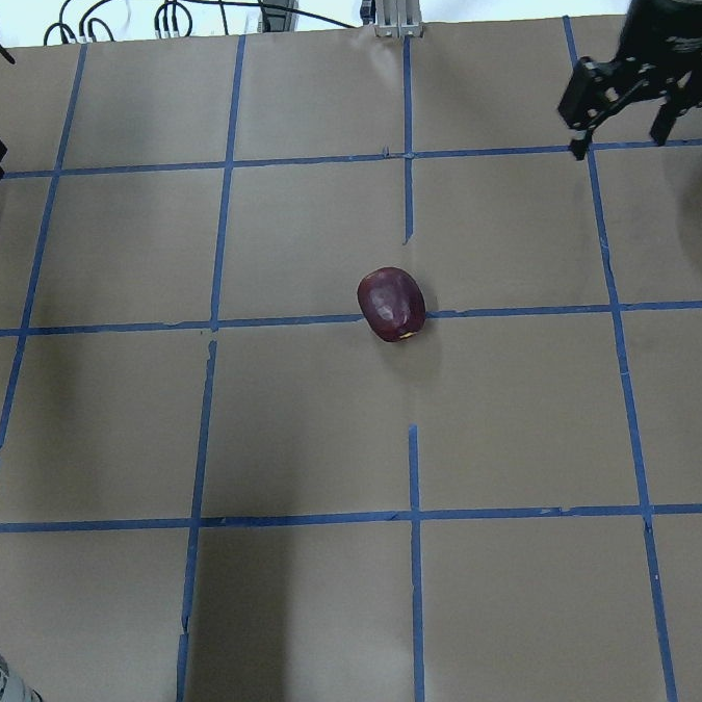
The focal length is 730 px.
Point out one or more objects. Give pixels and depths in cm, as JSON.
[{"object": "black power adapter", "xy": [274, 20], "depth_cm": 116.9}]
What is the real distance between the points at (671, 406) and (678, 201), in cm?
27.8
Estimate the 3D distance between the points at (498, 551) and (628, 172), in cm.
51.6
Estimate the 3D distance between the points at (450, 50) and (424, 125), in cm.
13.8
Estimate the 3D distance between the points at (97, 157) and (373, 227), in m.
0.406
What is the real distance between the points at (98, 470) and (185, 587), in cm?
17.2
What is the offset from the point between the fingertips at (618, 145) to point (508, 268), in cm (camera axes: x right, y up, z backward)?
-8.6, -11.2, -16.7
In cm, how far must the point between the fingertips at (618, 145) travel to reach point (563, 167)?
22.4
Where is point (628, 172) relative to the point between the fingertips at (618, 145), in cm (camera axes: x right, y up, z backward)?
8.0, 1.9, -21.6
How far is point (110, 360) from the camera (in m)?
0.880
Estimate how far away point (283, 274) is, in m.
0.916
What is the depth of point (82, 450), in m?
0.835
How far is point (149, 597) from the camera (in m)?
0.768
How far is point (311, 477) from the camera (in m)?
0.807
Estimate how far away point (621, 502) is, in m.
0.778
